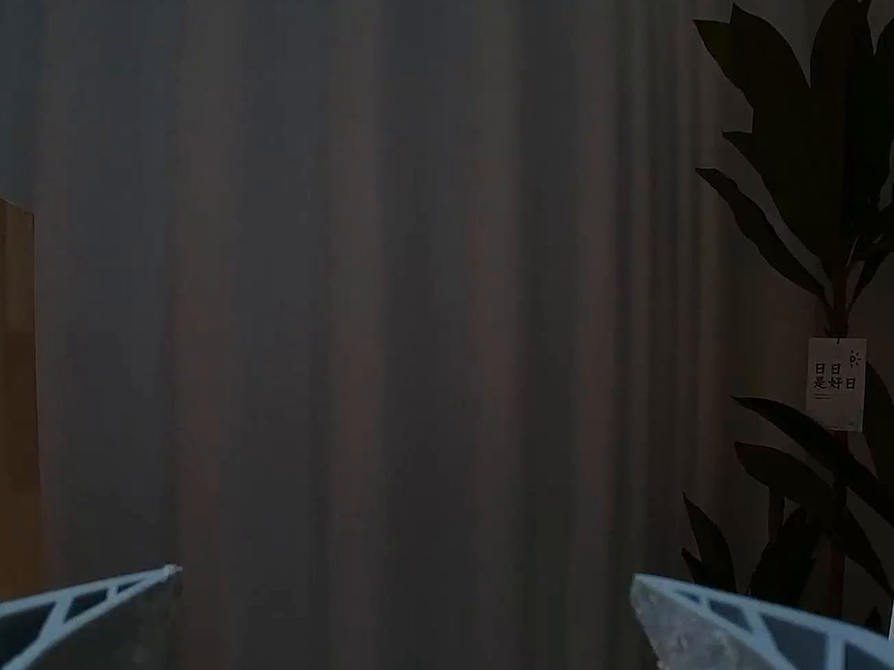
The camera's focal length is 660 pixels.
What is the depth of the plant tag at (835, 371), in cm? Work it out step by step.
Physical size ≈ 12.5 cm
Edges: (833, 431), (837, 338)
Size in pixels = √((837 - 833)² + (431 - 338)²) = 93 px
Depth = focal length × physical size / size in pixels = 660 × 12.5 / 93 = 88.7 cm
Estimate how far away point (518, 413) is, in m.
1.069
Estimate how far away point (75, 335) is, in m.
0.991
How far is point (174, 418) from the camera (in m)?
1.009
